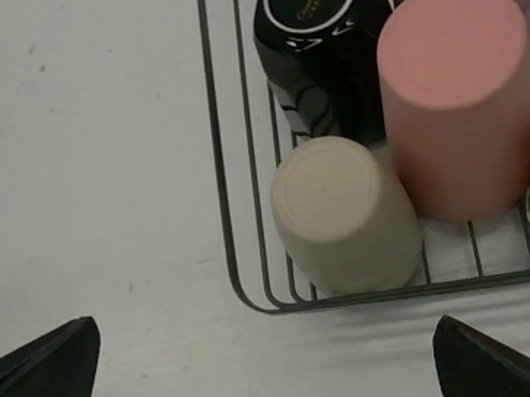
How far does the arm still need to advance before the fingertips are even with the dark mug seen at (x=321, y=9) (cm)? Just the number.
18.5

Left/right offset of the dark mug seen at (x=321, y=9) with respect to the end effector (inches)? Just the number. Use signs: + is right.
+1.1

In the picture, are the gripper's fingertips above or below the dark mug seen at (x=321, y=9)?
below

